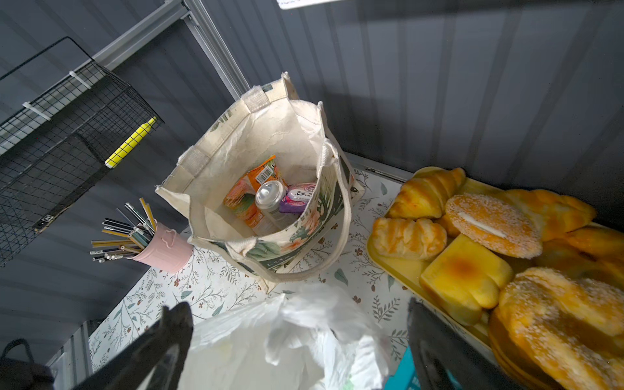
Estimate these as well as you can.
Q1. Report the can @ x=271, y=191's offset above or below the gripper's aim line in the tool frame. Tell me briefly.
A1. Shift 0.083 m down.

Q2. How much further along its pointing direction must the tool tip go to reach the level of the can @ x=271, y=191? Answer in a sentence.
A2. The forward offset of the can @ x=271, y=191 from the gripper's fingertips along the gripper's pointing direction is 0.273 m.

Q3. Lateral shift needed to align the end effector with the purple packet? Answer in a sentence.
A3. To be in line with the purple packet, the fingertips should slide 0.009 m left.

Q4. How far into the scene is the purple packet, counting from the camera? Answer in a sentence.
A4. The range from the camera to the purple packet is 0.365 m.

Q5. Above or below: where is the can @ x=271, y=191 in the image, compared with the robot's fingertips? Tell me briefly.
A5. The can @ x=271, y=191 appears above the robot's fingertips in the image.

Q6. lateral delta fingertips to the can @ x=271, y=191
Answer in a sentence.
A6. The side offset from the fingertips to the can @ x=271, y=191 works out to 0.046 m left.

